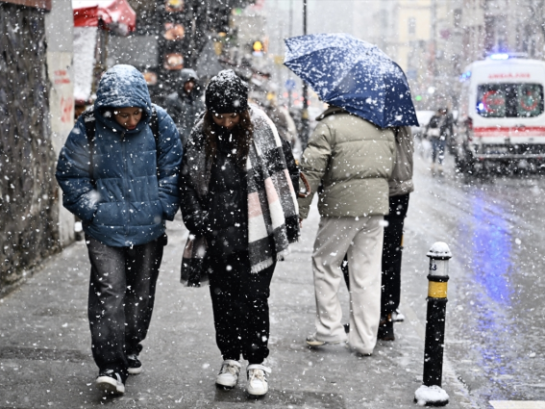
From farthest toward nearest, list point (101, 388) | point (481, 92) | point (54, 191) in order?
point (481, 92), point (54, 191), point (101, 388)

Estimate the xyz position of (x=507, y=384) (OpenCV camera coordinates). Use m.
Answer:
(1.55, 1.18, 5.75)

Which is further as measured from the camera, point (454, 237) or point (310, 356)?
point (454, 237)

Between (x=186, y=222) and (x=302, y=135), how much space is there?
24.5m

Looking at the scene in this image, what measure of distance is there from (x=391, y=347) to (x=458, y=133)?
1998 centimetres

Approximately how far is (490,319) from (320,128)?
2594mm

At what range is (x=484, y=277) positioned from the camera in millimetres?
9213

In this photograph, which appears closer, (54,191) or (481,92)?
(54,191)

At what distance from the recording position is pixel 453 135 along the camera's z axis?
26.0 m

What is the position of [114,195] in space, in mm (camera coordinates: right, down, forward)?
(-893, -49, 4978)

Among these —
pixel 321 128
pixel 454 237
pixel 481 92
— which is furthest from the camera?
pixel 481 92

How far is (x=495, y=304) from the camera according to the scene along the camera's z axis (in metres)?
7.99

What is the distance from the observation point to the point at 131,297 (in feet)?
17.2

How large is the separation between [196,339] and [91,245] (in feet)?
5.47

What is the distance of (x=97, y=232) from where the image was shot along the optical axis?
4944mm

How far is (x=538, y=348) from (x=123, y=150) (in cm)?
355

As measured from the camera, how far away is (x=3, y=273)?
7581 mm

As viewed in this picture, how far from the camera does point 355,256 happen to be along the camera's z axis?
6165 millimetres

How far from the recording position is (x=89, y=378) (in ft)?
17.7

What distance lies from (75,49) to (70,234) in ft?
10.6

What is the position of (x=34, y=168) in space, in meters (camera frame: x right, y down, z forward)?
(-2.37, -0.35, 8.75)

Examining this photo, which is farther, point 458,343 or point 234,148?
point 458,343

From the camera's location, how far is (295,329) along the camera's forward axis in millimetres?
6796
